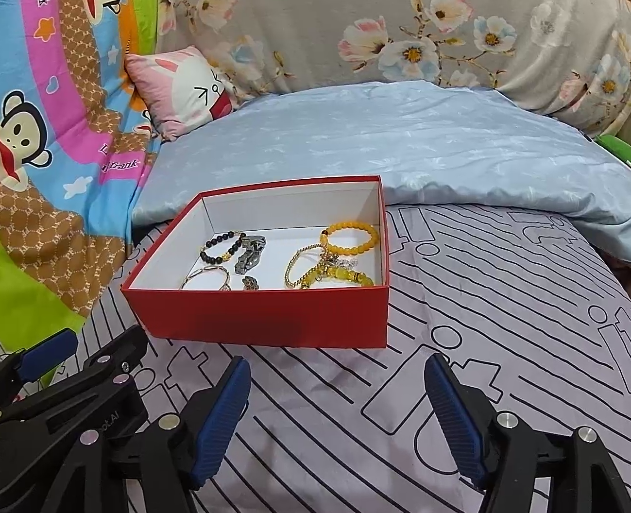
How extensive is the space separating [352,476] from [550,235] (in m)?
0.362

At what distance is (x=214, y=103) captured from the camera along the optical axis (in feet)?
2.957

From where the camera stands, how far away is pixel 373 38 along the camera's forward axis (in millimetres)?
840

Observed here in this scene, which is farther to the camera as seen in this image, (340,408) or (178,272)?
(178,272)

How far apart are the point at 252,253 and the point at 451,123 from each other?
0.570 m

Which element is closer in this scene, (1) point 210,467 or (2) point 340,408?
(1) point 210,467

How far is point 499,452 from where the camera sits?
53 millimetres

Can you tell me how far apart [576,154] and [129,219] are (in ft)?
3.133

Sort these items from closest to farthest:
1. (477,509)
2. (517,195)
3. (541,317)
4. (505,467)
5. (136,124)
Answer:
(505,467), (477,509), (541,317), (517,195), (136,124)

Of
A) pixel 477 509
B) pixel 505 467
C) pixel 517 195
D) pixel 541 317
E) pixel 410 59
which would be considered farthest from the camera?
pixel 410 59

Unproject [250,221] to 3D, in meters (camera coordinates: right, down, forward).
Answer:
(-0.084, -0.046, 0.380)

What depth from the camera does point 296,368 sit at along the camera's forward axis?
22.0 cm

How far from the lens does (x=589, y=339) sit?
0.179m

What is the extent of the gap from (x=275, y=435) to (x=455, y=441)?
14.7 cm

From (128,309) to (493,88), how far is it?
4.159 ft

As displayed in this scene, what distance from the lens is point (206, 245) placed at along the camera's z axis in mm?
372

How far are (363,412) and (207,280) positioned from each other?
22.1cm

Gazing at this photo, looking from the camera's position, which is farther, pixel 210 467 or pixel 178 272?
pixel 178 272

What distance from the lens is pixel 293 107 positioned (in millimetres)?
889

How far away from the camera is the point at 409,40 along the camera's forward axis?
2.698 ft

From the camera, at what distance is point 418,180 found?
37.1 cm

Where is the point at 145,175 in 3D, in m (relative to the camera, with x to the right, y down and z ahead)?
(-0.354, -0.176, 0.541)

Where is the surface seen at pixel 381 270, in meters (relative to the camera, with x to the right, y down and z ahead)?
(0.065, 0.014, 0.293)
